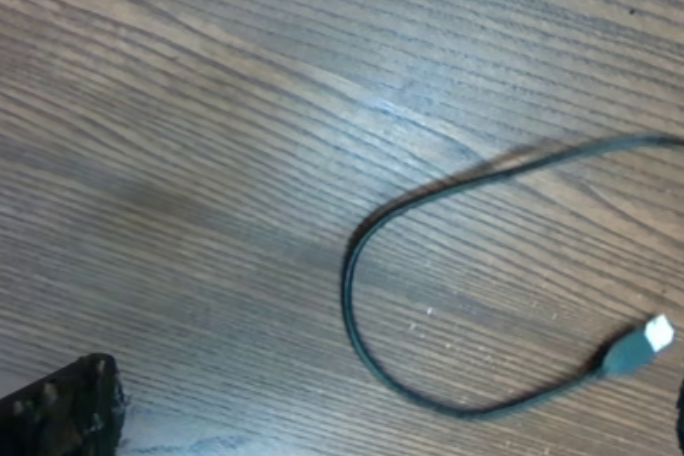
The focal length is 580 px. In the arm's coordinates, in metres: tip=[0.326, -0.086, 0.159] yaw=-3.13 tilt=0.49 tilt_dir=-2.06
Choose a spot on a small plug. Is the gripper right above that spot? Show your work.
Small plug: at (633, 349)
Spot straight below the gripper: (315, 251)
Offset right in the picture: about 0.163 m
Offset up in the picture: about -0.055 m
Picture right, in the arm's axes = (cos(yaw), sin(yaw)) = (cos(-3.13), sin(-3.13)) = (-1.000, -0.012)
Picture up, in the arm's axes = (-sin(yaw), cos(yaw)) = (0.012, -1.000)
Move = offset right * picture right + offset up * picture up = 0.163 * (-1.000, -0.012) + (-0.055) * (0.012, -1.000) = (-0.164, 0.053) m
New position = tip + move = (0.326, -0.086) + (-0.164, 0.053) = (0.162, -0.033) m
Length of the move = sqrt((-0.164)^2 + 0.053^2) = 0.172 m
Lined up (within 0.02 m)? 0.172 >= 0.02, so no
